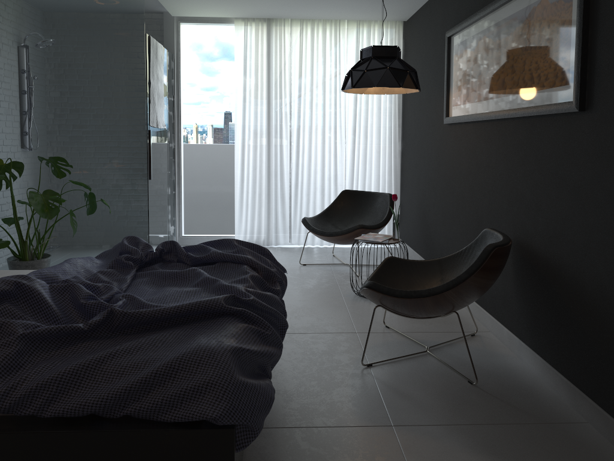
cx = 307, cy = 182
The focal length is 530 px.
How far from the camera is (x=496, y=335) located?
10.7ft

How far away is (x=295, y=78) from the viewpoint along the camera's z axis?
5.79 m

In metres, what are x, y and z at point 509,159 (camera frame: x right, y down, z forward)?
(1.19, -0.14, 3.11)

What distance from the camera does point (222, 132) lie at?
19.4 feet

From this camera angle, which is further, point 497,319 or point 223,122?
point 223,122

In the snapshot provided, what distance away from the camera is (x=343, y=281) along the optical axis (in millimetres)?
4494

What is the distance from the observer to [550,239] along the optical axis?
8.63ft

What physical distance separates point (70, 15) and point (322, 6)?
2.27 metres

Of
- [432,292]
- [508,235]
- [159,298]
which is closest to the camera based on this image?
[159,298]

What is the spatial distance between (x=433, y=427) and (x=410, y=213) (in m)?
3.37

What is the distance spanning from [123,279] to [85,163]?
8.12ft

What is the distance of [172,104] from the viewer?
5.71 m

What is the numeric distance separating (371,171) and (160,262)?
3.48m

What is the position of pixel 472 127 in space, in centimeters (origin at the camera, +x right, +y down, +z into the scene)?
(116, -39, 370)

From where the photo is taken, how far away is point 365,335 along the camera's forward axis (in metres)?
3.26

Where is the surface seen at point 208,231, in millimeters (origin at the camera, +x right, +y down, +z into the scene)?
(-1118, 546, 6001)

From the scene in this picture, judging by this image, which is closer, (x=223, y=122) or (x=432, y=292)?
(x=432, y=292)

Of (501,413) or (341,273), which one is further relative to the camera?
(341,273)

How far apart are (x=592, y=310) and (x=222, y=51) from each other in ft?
15.2

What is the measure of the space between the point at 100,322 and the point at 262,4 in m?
3.89

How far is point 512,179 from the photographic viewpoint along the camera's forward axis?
3.06 meters

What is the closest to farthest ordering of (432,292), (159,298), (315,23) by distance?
(159,298) → (432,292) → (315,23)

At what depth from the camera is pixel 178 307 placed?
1942mm
